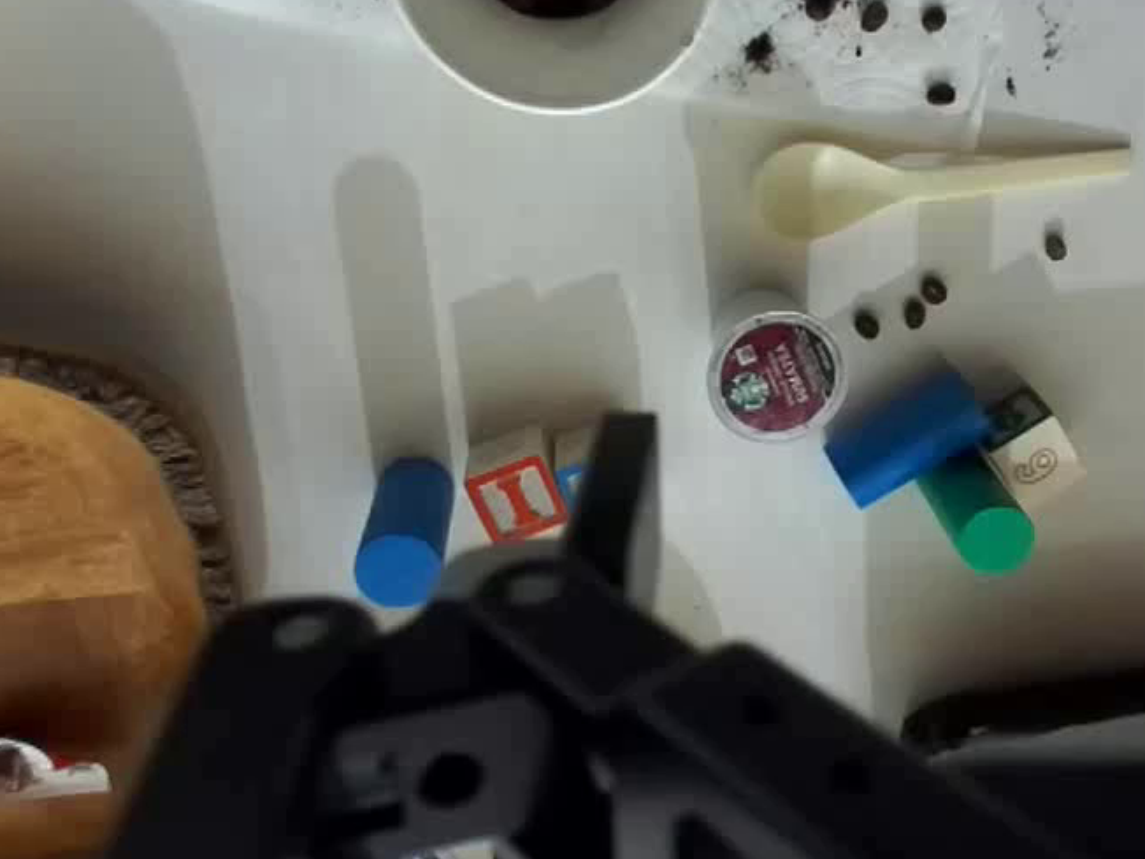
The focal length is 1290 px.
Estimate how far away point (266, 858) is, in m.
0.084
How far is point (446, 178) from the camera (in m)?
0.453
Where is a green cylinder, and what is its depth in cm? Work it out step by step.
Position in the image: (980, 517)
Edges: (944, 463), (1014, 566)
Apparent span = √((1014 - 944)² + (566 - 463)²) = 125 px
Actual span ≈ 4.7 cm
Distance = focal length · actual span / apparent span = 1290 · 4.7 / 125 = 48.5 cm
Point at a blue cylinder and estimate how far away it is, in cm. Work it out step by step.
Position in the image: (885, 450)
Edges: (838, 476), (974, 397)
Apparent span = √((974 - 838)² + (476 - 397)²) = 157 px
Actual span ≈ 6.0 cm
Distance = focal length · actual span / apparent span = 1290 · 6.0 / 157 = 49.3 cm
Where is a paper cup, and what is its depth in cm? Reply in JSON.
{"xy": [543, 64], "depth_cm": 37.4}
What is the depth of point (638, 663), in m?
0.103
